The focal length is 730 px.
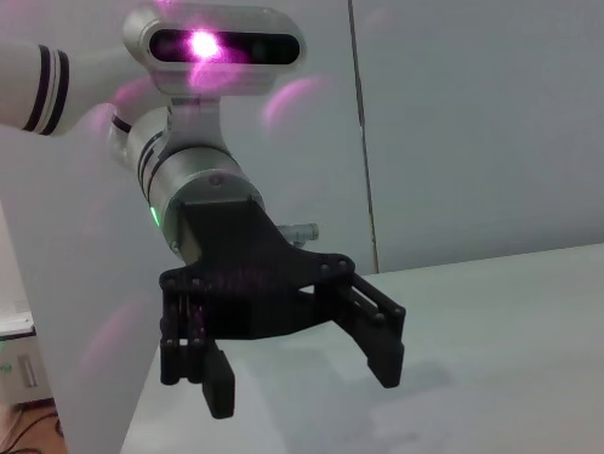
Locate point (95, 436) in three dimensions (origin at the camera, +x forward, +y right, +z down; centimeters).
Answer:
(82.9, -22.9, 23.3)

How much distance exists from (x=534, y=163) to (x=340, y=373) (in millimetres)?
310

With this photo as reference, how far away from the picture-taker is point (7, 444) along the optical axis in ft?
6.032

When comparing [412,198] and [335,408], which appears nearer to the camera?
[335,408]

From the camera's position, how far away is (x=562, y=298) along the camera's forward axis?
2.128 feet

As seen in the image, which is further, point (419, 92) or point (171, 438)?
point (419, 92)

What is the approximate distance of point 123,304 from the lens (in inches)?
30.58

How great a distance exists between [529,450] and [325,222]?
35.0cm

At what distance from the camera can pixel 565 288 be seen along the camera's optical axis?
2.194 feet

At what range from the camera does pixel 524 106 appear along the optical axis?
2.308ft

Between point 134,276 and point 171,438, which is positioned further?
point 134,276

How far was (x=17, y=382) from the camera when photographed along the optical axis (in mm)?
1998

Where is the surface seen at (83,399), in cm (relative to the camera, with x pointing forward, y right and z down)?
(81.8, -23.9, 19.0)

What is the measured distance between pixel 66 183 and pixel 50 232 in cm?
5.6

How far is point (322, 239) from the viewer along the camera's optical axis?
74.6cm

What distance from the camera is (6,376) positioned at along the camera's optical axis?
1.994m

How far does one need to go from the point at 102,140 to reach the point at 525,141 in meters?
0.409

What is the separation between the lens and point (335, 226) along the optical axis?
2.431ft

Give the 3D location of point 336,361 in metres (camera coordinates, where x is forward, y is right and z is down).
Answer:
(0.584, 0.028, 0.107)

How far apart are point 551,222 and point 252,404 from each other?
0.382m

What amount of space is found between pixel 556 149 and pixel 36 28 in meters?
0.500
